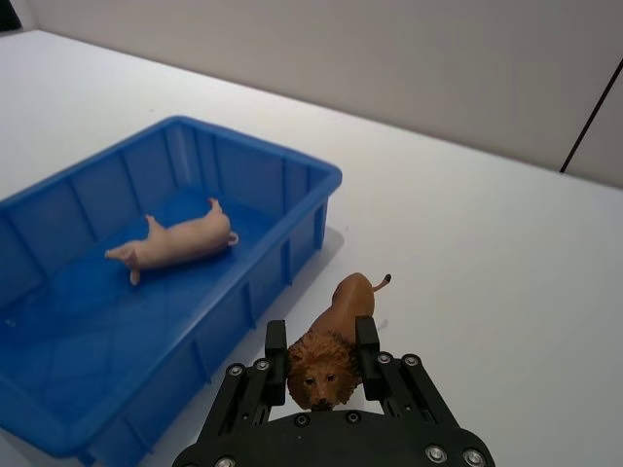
<question>Tell me how much more distant the spot at pixel <88, 48> is than the spot at pixel <298, 53>. Report lengths in cm.</question>
<answer>11.0 centimeters</answer>
<question>Tell me how much more distant the spot at pixel <538, 154> is than the spot at pixel <308, 250>. Report lengths in cm.</question>
<answer>17.9 centimeters</answer>
<question>Tell me how much more distant the spot at pixel <350, 51> is than the spot at pixel <274, 398>. Report lengths in cm.</question>
<answer>35.9 centimeters</answer>
<question>Next, the distance between the spot at pixel <274, 398> and the spot at pixel <538, 154>. Report lengths in cm.</question>
<answer>48.2 centimeters</answer>
